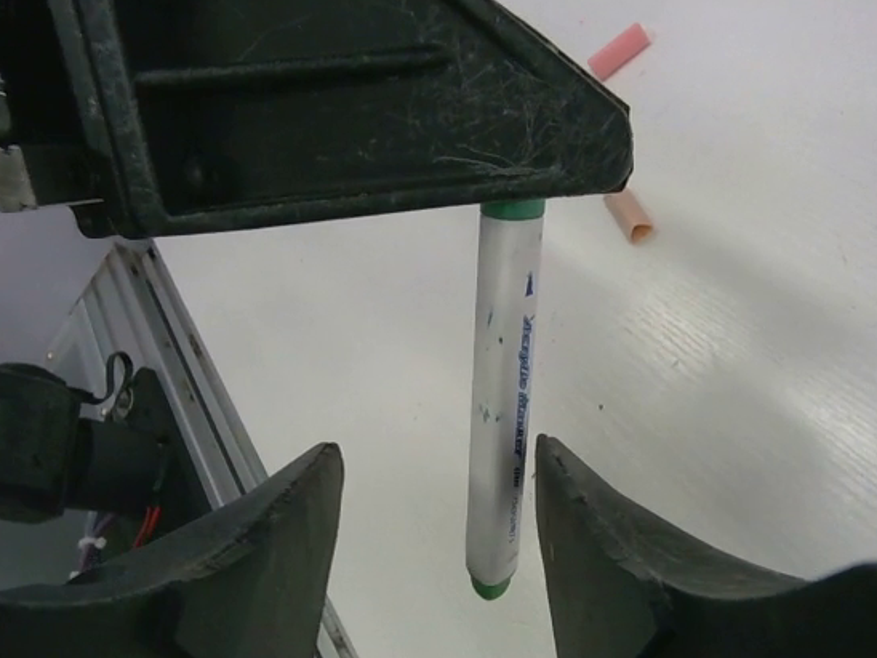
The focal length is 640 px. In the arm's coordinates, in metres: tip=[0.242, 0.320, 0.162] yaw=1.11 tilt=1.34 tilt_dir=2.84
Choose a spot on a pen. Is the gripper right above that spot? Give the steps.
Pen: pixel (504, 399)
Where the gripper would land: (644, 531)
Error right in the image ~ 0.026 m, after correcting for the viewing angle (in raw pixels, the point is left of the landing spot)
Error up in the image ~ 0.005 m
Image right, in the arm's axes = (cos(yaw), sin(yaw)) = (cos(1.11), sin(1.11)) = (0.445, 0.896)
Image up, in the arm's axes = (-sin(yaw), cos(yaw)) = (-0.896, 0.445)
Move = error right * image right + error up * image up = 0.026 * (0.445, 0.896) + 0.005 * (-0.896, 0.445) = (0.007, 0.026) m
New position = tip + move = (0.242, 0.320) + (0.007, 0.026) = (0.249, 0.346) m
Length of the move = sqrt(0.007**2 + 0.026**2) = 0.027 m
Lined up (within 0.02 m)? 0.027 >= 0.02, so no
